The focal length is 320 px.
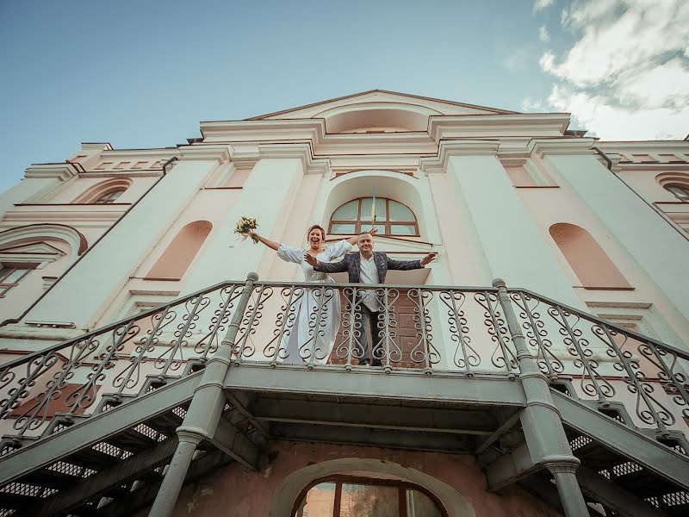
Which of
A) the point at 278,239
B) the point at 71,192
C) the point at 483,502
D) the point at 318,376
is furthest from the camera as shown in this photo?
the point at 71,192

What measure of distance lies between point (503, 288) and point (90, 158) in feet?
52.8

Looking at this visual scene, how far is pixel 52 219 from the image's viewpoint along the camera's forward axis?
10.0 m

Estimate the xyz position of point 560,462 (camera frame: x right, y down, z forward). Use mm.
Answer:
(1794, 1693, 2615)

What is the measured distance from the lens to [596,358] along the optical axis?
498 centimetres

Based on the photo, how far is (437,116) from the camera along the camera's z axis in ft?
36.8

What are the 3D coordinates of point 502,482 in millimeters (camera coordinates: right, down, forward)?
(1897, 2681, 3778)

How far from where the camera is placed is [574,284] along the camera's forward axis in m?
6.60

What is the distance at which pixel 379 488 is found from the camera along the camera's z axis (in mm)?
4622

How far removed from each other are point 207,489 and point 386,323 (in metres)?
3.39

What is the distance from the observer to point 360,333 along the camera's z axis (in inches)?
151

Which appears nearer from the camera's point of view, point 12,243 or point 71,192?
point 12,243

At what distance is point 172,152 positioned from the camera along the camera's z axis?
13.6 m

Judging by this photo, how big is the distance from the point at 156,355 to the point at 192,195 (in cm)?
508

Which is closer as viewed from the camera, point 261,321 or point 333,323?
point 333,323

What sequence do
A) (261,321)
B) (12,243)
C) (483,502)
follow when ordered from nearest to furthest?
(483,502), (261,321), (12,243)

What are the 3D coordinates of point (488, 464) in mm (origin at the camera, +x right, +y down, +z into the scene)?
(1887, 2685, 4118)

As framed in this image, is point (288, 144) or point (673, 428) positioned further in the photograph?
point (288, 144)

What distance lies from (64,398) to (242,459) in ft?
12.2

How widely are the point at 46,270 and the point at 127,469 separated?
7581 millimetres

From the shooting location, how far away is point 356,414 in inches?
146

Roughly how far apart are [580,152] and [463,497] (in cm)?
1013

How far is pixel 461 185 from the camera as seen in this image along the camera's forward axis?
857 centimetres
